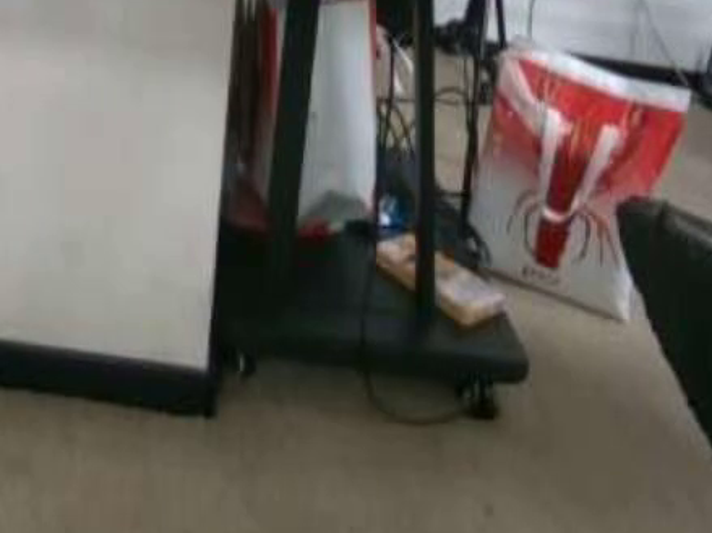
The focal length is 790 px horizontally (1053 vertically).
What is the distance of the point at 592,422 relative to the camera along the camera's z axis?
3.795ft

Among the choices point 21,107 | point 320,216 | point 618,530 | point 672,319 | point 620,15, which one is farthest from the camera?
point 620,15

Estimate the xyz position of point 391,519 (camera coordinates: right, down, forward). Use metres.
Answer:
(0.036, 0.208, 0.907)

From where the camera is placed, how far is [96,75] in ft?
2.698

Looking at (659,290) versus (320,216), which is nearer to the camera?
(659,290)

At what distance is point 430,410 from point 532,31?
7.201 ft

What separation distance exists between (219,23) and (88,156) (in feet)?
0.611

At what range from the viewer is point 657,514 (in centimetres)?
102.5

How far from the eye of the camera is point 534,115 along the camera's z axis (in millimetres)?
1384

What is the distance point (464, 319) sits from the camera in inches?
44.00

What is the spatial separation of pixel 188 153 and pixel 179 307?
145mm

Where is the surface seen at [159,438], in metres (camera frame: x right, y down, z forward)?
(-0.230, 0.153, 0.920)

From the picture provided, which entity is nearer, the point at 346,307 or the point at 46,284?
the point at 46,284

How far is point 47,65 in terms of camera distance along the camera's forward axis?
2.659 ft

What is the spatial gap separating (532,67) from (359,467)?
684mm

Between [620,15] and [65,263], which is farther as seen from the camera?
[620,15]

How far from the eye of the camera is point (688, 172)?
89.75 inches

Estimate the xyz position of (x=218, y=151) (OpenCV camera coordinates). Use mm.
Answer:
(-153, -96, 870)

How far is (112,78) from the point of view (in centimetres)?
82.6

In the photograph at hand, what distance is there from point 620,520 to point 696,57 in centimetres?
251.2

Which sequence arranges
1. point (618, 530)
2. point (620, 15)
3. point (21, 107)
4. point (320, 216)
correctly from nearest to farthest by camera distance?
point (21, 107), point (618, 530), point (320, 216), point (620, 15)

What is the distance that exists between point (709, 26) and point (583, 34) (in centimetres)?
46.0

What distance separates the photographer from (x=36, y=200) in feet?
2.810
